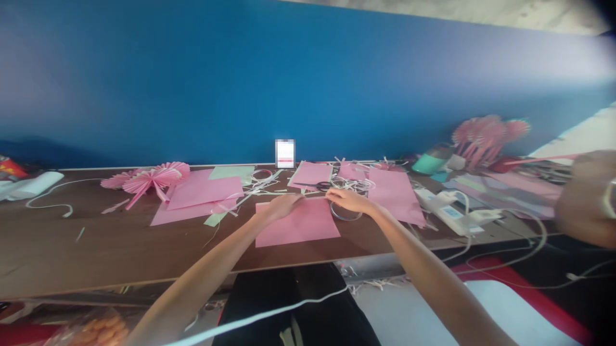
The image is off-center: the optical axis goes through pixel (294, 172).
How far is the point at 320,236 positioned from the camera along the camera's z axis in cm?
38.0

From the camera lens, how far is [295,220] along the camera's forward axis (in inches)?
16.24

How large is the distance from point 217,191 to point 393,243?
0.521 metres

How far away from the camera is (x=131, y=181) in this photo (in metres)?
0.504

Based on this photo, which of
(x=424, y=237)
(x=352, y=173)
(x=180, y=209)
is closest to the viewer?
(x=424, y=237)

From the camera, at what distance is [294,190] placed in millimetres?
542

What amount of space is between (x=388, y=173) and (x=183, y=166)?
834 millimetres

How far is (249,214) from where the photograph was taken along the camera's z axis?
44.0 cm

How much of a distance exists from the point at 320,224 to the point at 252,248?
18.4 centimetres

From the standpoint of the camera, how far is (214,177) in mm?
581

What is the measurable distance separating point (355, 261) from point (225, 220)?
0.951m

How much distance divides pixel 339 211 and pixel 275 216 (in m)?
0.192

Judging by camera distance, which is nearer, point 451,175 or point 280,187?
point 280,187

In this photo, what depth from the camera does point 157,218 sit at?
0.410 metres

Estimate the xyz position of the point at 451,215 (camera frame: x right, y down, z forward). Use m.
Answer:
(0.451, 0.165, 0.434)

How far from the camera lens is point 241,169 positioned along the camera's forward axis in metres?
0.643

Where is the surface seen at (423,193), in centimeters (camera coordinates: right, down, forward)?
(44.5, 9.6, 52.0)

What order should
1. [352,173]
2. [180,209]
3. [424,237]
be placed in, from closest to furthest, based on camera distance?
[424,237], [180,209], [352,173]

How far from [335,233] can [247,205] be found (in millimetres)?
276

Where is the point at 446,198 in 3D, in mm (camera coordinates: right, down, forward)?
(446, 102, 444)

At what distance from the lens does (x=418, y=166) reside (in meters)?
0.664

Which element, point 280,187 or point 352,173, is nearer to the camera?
point 280,187
